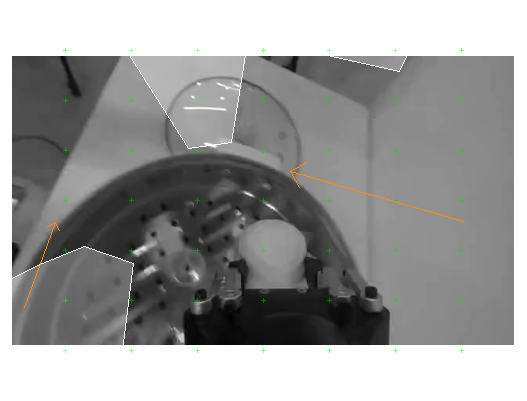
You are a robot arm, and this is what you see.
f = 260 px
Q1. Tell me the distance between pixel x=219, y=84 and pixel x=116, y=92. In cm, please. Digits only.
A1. 20.7

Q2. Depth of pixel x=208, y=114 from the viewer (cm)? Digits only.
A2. 53.0

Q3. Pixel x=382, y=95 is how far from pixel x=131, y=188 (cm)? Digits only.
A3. 68.2

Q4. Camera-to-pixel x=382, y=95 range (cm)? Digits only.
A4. 68.4

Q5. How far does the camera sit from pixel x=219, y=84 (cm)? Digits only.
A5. 56.7

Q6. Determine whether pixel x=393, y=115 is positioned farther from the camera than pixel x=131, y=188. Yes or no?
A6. yes

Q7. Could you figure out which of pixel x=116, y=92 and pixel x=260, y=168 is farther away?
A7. pixel x=116, y=92

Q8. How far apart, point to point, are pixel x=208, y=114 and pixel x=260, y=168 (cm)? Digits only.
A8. 30.7

